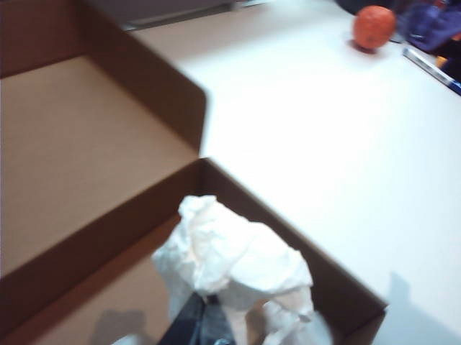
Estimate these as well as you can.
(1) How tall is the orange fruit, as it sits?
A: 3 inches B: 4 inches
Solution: A
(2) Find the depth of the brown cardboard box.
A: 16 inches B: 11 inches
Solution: B
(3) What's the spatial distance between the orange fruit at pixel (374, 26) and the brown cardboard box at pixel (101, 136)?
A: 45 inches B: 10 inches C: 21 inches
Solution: C
